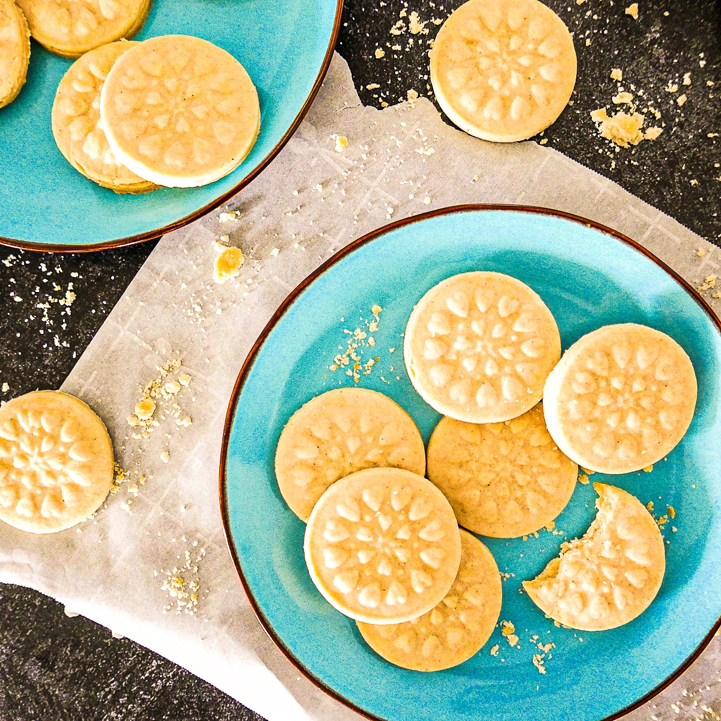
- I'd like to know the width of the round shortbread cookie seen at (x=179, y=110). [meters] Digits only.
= 0.060
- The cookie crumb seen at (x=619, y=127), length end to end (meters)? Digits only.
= 0.023
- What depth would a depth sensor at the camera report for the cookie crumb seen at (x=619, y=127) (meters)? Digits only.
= 0.320
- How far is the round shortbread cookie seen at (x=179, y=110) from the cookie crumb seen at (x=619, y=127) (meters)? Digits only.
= 0.174
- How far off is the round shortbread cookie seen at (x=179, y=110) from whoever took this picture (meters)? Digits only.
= 0.298
